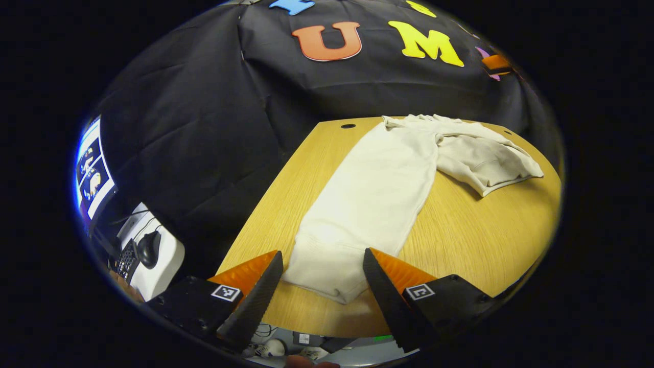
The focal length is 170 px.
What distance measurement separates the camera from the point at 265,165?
2.310 ft

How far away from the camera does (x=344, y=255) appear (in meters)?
0.139

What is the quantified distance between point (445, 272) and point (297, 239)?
6.06 inches

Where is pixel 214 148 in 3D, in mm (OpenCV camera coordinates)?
(-426, -169, 504)

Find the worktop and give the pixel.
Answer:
[475, 235]

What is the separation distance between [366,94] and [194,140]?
2.302 feet

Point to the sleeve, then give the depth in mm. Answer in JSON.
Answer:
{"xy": [368, 199], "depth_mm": 201}

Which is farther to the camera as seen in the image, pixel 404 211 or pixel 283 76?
pixel 283 76

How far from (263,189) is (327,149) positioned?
0.480 metres

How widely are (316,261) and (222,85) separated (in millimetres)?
731

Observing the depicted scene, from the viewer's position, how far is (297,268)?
134 millimetres

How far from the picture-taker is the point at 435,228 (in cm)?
14.4

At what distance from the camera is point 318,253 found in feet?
0.470

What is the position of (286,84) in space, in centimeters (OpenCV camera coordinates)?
(-17.2, -51.1, 55.9)

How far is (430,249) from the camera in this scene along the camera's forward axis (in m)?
0.126

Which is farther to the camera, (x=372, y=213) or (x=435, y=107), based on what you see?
(x=435, y=107)

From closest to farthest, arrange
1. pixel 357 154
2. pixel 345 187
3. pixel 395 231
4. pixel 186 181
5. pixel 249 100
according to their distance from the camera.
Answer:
1. pixel 395 231
2. pixel 345 187
3. pixel 357 154
4. pixel 186 181
5. pixel 249 100

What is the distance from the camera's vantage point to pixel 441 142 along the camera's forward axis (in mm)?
282

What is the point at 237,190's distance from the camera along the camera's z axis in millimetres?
630
